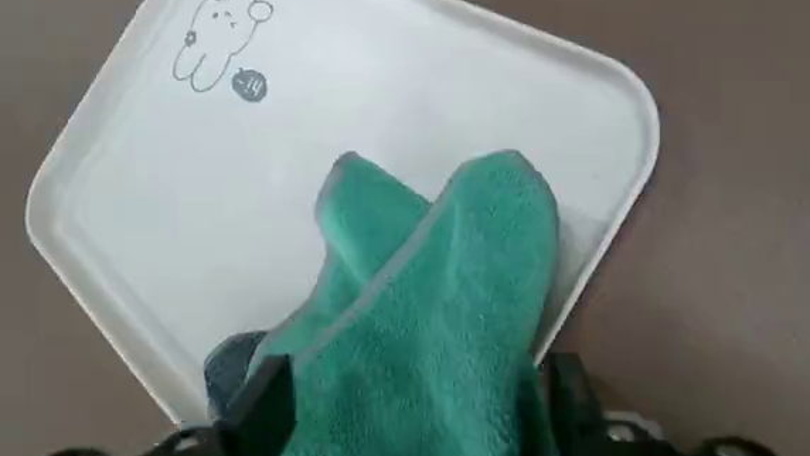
hand lateral shift for the green cloth at (439, 312) = 4 millimetres to the right
L/R of the cream tray at (285, 115) w.r.t. gripper = left
vertical aim offset for the cream tray at (285, 115), gripper frame = 70 millimetres up
gripper advance to level with the green cloth at (439, 312) = 10 millimetres
end effector to the cream tray at (285, 115) axial = 126 millimetres
